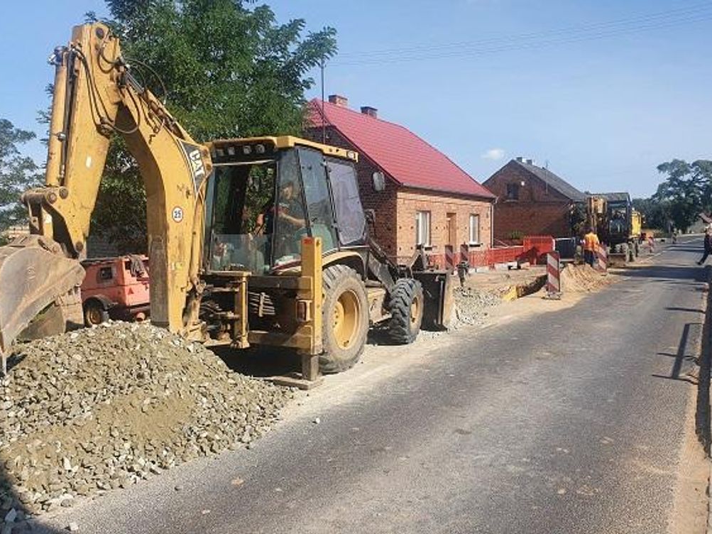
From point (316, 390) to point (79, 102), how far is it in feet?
12.5

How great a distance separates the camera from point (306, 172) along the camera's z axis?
8009 millimetres

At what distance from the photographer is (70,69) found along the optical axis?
5943mm

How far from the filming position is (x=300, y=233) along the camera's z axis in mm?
7919

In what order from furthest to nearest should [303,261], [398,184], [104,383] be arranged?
[398,184], [303,261], [104,383]

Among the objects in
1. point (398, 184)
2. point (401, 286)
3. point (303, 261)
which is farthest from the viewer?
point (398, 184)

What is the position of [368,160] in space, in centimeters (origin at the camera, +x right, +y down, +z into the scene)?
(42, -369, 2271)

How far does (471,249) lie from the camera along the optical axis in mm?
28544

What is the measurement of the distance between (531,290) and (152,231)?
563 inches

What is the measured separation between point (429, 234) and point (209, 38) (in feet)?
48.5

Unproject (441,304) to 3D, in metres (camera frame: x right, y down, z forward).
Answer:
(1.48, 0.66, 11.35)

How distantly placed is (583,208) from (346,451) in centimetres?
3060

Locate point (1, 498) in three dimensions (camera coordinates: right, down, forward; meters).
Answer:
(-2.26, 1.48, 4.14)

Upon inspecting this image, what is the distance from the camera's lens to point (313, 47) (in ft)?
43.1

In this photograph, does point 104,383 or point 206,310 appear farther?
point 206,310

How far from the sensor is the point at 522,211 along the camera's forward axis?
155 feet

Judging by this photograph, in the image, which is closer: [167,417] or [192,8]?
[167,417]

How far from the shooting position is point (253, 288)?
7612 mm

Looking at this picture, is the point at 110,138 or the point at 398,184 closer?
the point at 110,138

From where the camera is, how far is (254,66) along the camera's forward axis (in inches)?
502

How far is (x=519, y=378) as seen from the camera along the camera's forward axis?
8.01 meters

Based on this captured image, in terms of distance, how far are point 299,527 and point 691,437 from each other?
3.83 meters

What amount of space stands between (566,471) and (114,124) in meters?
5.13
